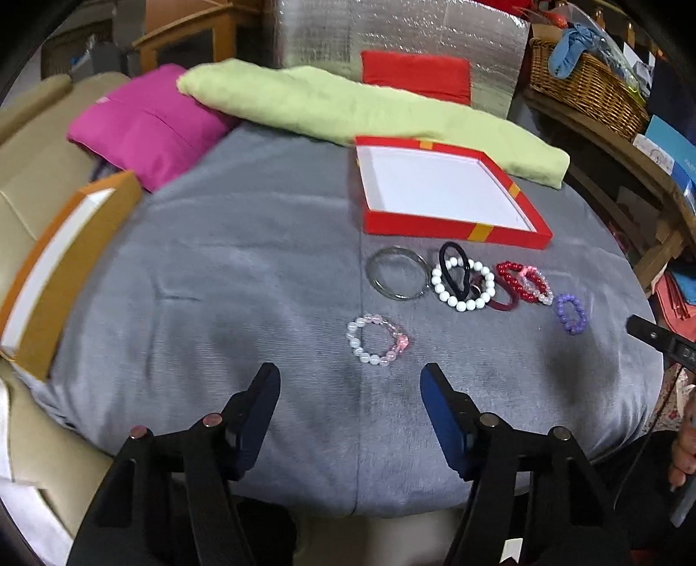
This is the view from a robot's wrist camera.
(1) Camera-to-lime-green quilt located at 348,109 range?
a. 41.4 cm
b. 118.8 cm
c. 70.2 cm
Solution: a
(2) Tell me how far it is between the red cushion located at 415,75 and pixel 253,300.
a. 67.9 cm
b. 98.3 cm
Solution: b
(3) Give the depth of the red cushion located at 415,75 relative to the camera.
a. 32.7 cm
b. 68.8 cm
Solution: b
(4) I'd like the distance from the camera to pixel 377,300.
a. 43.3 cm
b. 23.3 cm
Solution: b
